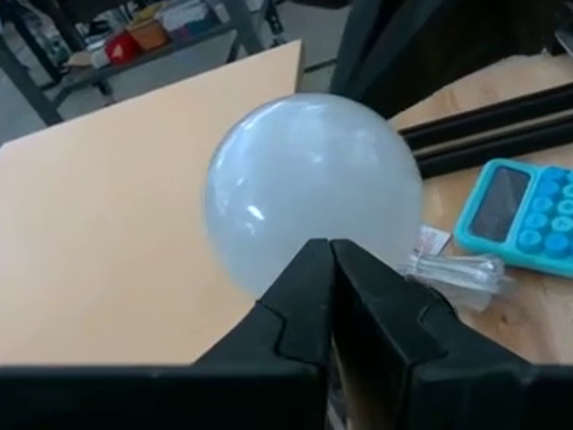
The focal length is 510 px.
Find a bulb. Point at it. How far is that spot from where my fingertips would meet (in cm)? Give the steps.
Where the fingertips would meet: at (331, 260), depth: about 11.0 cm
Bulb: at (316, 208), depth: about 11.8 cm
Forward = object depth - fingertip depth = 11.8 - 11.0 = 0.8 cm
Right of the fingertips: about -0.3 cm
Down from the fingertips: about -1.1 cm
Total distance = sqrt(forward^2 + right^2 + down^2) = sqrt(0.8^2 + (-0.3)^2 + (-1.1)^2) = 1.4 cm
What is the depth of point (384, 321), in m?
0.07
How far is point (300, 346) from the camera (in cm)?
6.1
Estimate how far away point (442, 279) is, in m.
0.39
